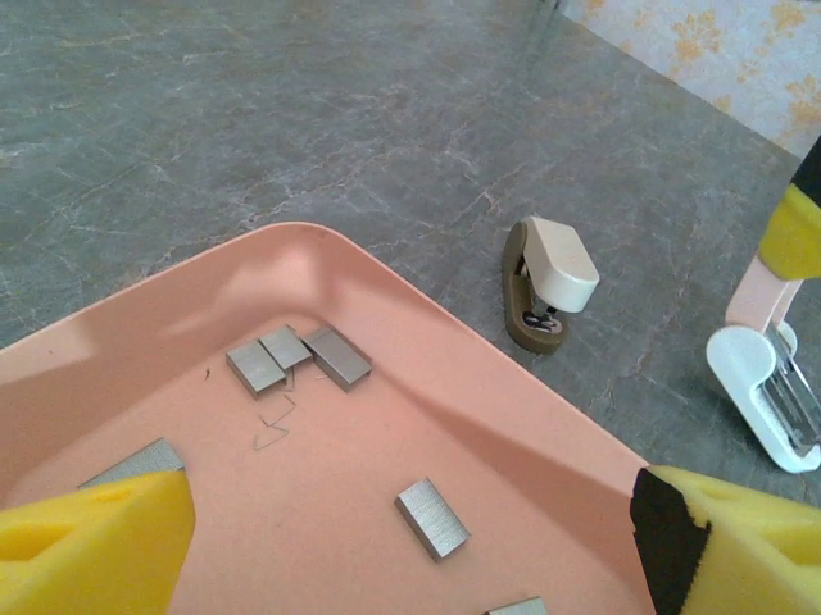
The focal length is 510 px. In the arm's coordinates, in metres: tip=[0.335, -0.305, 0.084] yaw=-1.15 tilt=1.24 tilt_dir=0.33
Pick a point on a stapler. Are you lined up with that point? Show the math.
Stapler: at (548, 265)
Where the gripper would land, going straight down: (350, 596)
Offset right in the image ~ 0.064 m
Offset up in the image ~ 0.115 m
Image right, in the arm's axes = (cos(yaw), sin(yaw)) = (cos(-1.15), sin(-1.15)) = (0.408, -0.913)
Image up, in the arm's axes = (-sin(yaw), cos(yaw)) = (0.913, 0.408)
Move = offset right * image right + offset up * image up = 0.064 * (0.408, -0.913) + 0.115 * (0.913, 0.408) = (0.131, -0.012) m
Target = tip + move = (0.335, -0.305) + (0.131, -0.012) = (0.466, -0.317) m
Length of the move = sqrt(0.131**2 + (-0.012)**2) = 0.132 m
Lined up (within 0.02 m)? 0.132 >= 0.02, so no
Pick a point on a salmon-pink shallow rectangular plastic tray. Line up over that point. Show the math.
Salmon-pink shallow rectangular plastic tray: at (303, 534)
Where the gripper would land, going straight down: (350, 596)
Offset right in the image ~ -0.015 m
Offset up in the image ~ 0.015 m
Image right, in the arm's axes = (cos(yaw), sin(yaw)) = (cos(-1.15), sin(-1.15)) = (0.408, -0.913)
Image up, in the arm's axes = (-sin(yaw), cos(yaw)) = (0.913, 0.408)
Move = offset right * image right + offset up * image up = -0.015 * (0.408, -0.913) + 0.015 * (0.913, 0.408) = (0.008, 0.020) m
Target = tip + move = (0.335, -0.305) + (0.008, 0.020) = (0.343, -0.285) m
Length of the move = sqrt(0.008**2 + 0.020**2) = 0.022 m
Already lined up (within 0.02 m)? 0.022 >= 0.02, so no
